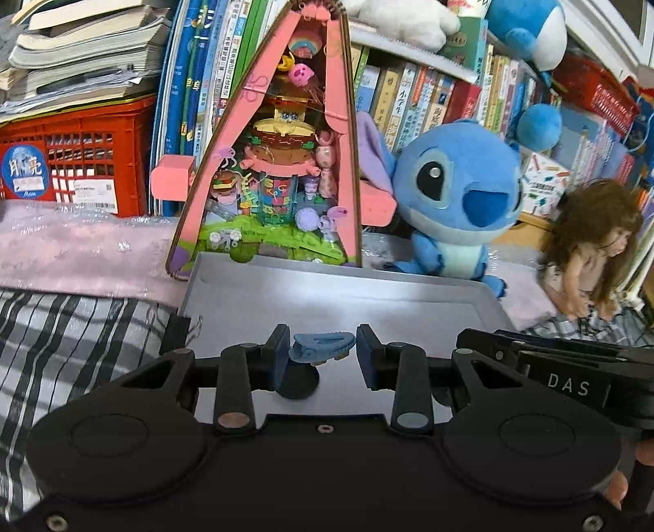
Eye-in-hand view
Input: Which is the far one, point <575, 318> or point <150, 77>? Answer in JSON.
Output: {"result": "point <575, 318>"}
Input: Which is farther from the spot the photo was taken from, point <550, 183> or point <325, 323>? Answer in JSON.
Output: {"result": "point <550, 183>"}
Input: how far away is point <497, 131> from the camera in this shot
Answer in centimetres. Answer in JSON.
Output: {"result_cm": 38.2}
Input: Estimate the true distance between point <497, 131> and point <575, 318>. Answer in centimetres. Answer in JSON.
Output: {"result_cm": 30.7}
